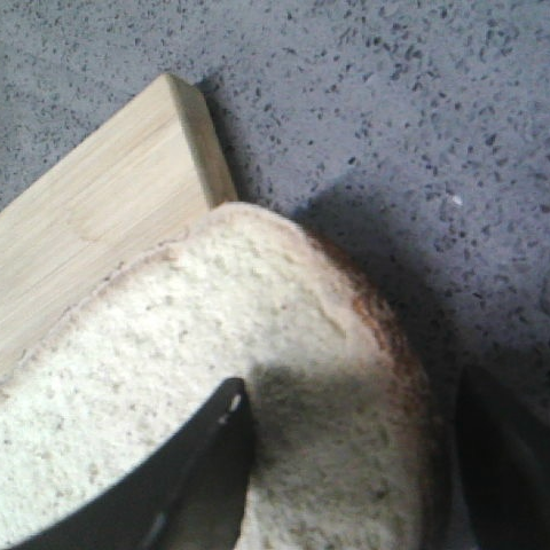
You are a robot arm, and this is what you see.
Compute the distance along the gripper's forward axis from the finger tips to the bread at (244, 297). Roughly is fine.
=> 20 mm
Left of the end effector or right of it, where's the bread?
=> left
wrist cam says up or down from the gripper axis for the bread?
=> up
